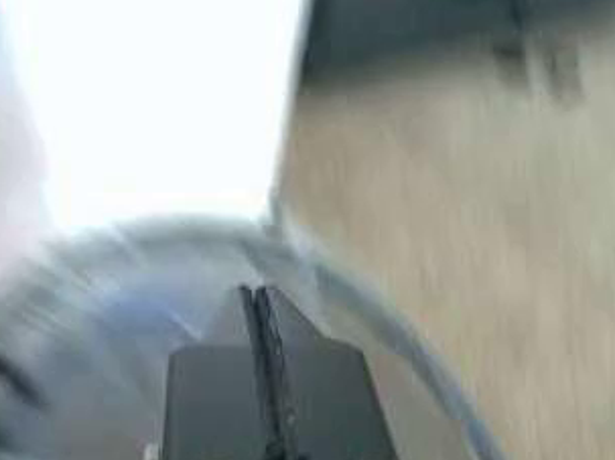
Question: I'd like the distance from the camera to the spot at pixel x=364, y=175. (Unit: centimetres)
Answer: 89.4 centimetres

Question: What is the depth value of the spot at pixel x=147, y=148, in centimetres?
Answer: 51.1 centimetres

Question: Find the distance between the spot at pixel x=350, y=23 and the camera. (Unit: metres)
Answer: 0.986 metres

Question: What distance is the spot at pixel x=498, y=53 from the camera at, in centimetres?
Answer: 112.6 centimetres

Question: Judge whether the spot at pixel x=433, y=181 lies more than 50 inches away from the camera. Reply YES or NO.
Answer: NO

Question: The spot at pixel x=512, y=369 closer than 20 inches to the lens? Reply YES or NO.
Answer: NO

